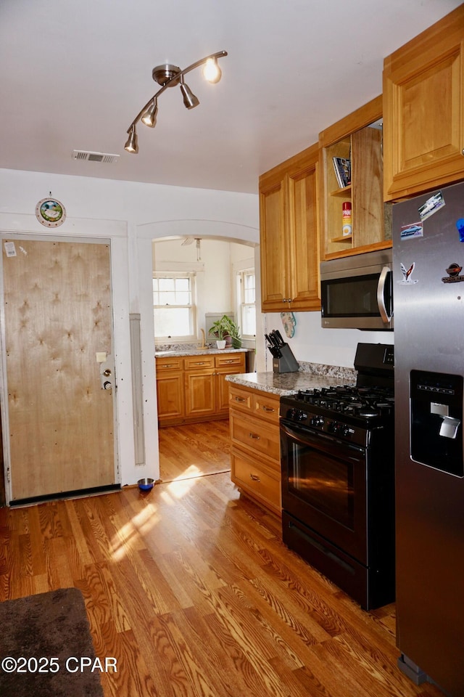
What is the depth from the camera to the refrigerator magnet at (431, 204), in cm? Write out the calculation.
Opposite edges: (419, 215), (443, 197)
Real span parallel to the image plane ~ 10.9 cm
Span in the image = sqrt((443 - 419)**2 + (215 - 197)**2) = 30 px
Focal length ~ 470 px
Distance from the camera = focal length * real span / span in the image = 470 * 10.9 / 30 = 170.8 cm
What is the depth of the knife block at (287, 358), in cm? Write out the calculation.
Opposite edges: (286, 343), (286, 373)
Real span parallel to the image plane ~ 23.7 cm
Span in the image = 373 - 343 = 30 px
Distance from the camera = focal length * real span / span in the image = 470 * 23.7 / 30 = 371.3 cm
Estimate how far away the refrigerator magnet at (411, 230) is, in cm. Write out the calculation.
Opposite edges: (400, 233), (423, 228)
Real span parallel to the image plane ~ 8.8 cm
Span in the image = sqrt((423 - 400)**2 + (233 - 228)**2) = 24 px
Distance from the camera = focal length * real span / span in the image = 470 * 8.8 / 24 = 172.3 cm
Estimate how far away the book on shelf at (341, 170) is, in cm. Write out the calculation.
Opposite edges: (340, 157), (342, 188)
Real span parallel to the image plane ~ 19.4 cm
Span in the image = sqrt((342 - 340)**2 + (188 - 157)**2) = 31 px
Distance from the camera = focal length * real span / span in the image = 470 * 19.4 / 31 = 294.1 cm
